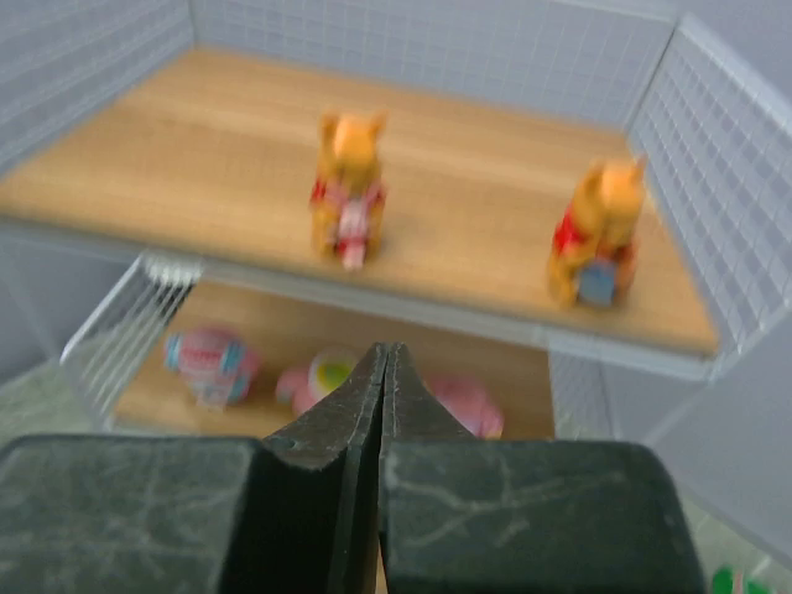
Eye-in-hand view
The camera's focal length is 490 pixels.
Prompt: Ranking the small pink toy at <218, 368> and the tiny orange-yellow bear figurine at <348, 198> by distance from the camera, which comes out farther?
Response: the small pink toy

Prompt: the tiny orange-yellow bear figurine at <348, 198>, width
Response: around 2.6 cm

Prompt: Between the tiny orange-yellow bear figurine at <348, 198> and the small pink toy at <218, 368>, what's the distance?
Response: around 16.1 cm

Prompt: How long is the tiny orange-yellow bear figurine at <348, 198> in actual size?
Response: around 5.5 cm

